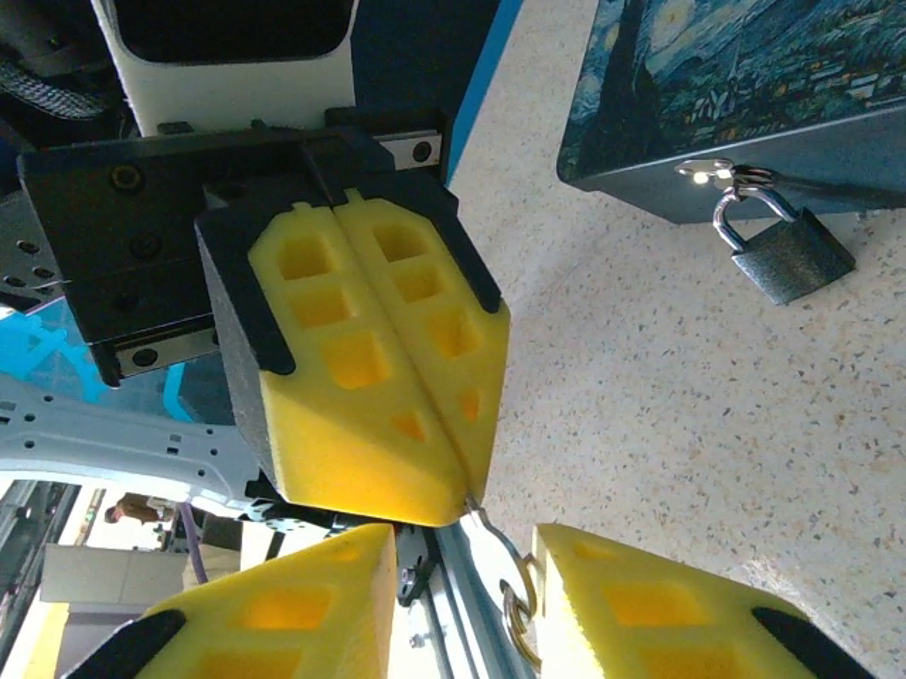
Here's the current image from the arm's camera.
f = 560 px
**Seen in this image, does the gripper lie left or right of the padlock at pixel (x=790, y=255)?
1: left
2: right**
1

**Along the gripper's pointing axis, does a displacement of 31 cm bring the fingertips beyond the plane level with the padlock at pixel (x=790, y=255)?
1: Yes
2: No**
1

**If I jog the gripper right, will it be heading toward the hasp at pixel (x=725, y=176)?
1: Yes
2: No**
1

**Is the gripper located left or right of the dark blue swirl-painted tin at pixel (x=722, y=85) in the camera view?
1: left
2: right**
1

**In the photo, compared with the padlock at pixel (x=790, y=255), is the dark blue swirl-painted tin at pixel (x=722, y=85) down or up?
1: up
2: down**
1

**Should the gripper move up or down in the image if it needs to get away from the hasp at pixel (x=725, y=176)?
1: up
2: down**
2

